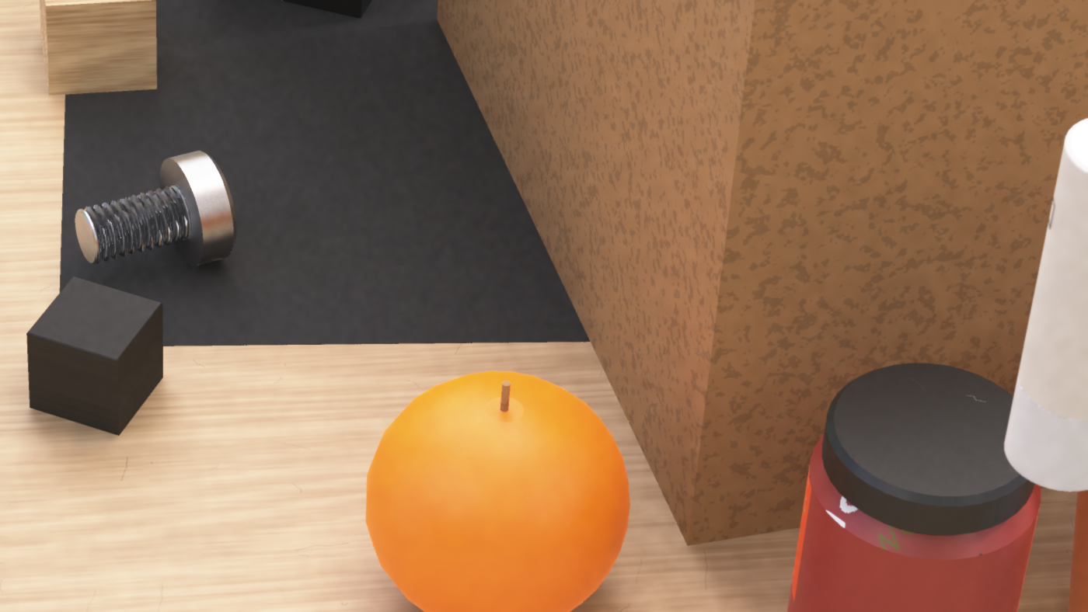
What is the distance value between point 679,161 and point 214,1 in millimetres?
321

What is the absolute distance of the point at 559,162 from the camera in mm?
1151

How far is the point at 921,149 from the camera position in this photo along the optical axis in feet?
3.251

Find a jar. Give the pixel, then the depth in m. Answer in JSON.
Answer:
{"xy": [915, 498], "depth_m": 0.947}

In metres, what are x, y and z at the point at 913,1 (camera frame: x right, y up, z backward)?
(0.105, 0.086, -0.954)

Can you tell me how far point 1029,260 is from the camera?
3.389 feet

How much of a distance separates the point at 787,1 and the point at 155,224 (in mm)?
290

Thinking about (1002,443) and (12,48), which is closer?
(1002,443)

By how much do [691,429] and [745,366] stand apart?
1.33 inches

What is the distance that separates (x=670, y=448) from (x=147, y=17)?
280 millimetres

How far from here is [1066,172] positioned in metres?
0.576

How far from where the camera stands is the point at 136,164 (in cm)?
120.5

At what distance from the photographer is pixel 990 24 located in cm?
96.8

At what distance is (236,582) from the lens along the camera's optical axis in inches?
41.07

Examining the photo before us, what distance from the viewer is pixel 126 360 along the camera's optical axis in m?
1.079

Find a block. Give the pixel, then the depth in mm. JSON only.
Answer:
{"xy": [95, 355], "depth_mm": 1074}

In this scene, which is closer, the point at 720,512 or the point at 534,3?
the point at 720,512

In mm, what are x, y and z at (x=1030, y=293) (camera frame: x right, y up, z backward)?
(150, 4, -1042)

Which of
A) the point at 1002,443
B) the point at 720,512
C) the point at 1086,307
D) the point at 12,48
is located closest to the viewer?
the point at 1086,307
